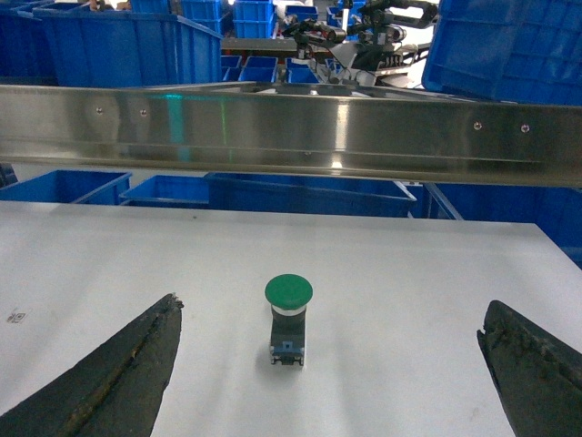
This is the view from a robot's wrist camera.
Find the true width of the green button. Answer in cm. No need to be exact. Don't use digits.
four centimetres
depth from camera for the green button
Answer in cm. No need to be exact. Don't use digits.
twenty-nine centimetres
